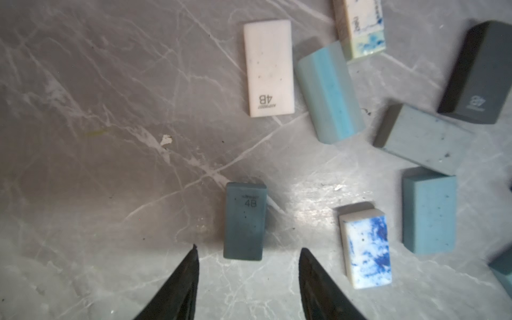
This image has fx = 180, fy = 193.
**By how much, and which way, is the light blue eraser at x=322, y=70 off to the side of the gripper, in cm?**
Right by 3.6 cm.

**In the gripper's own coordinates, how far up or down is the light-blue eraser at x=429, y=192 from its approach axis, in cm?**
Up by 2.4 cm.

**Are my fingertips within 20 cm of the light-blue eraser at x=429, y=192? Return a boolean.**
True

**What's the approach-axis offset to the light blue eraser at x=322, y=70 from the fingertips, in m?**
0.036 m.

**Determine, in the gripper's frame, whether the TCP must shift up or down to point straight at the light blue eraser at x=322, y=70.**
Up.

